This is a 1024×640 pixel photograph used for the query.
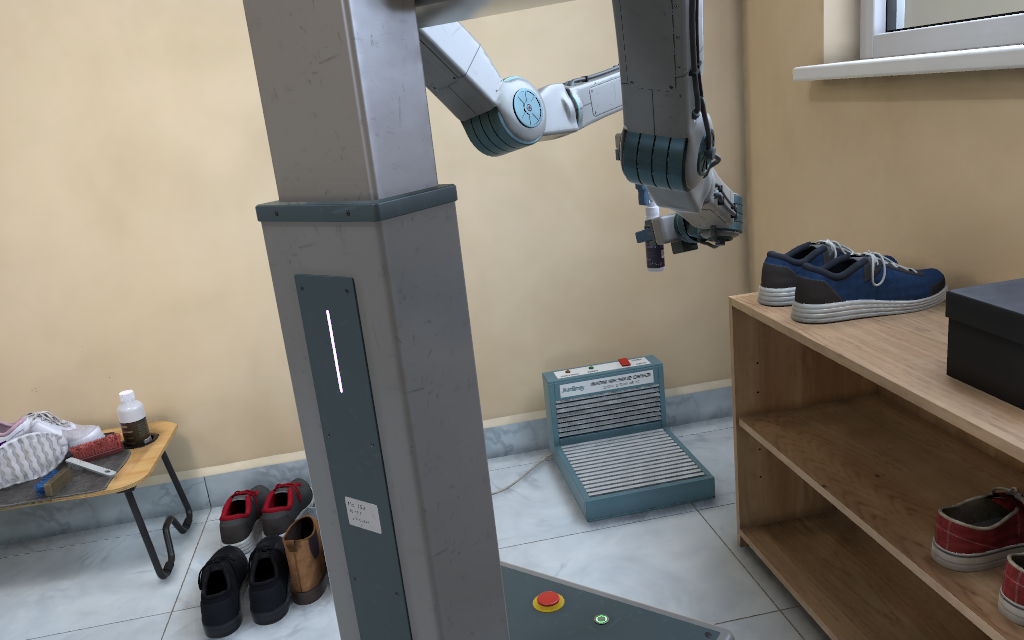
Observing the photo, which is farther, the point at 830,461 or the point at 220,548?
the point at 220,548

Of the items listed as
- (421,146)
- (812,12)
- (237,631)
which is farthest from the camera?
(812,12)

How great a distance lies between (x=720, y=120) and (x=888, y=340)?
108.4 cm

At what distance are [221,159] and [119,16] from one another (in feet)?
1.257

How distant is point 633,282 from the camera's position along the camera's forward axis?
2263mm

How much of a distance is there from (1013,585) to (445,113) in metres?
1.575

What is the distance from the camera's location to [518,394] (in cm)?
228.7

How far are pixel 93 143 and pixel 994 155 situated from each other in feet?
6.236

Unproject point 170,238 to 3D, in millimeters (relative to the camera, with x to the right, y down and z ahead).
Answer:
(-852, -203, 2018)

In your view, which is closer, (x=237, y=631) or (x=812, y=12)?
(x=237, y=631)

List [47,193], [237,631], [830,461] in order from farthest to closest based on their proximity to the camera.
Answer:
1. [47,193]
2. [237,631]
3. [830,461]

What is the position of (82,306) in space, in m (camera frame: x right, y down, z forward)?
(-1.074, -0.034, 2.022)

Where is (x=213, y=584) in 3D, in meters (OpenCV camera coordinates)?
(-0.658, 0.583, 1.783)

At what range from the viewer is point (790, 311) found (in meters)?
1.470

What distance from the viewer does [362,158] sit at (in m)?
0.699

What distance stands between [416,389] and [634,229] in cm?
157.0

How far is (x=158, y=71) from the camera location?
1.919 m

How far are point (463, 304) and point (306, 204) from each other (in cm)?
17.5

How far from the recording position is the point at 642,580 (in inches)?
65.87

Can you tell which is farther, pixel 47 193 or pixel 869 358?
pixel 47 193

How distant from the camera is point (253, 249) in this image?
206.0 cm

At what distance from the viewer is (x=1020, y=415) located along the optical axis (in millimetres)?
970

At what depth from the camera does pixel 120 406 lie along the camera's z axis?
1.952 metres
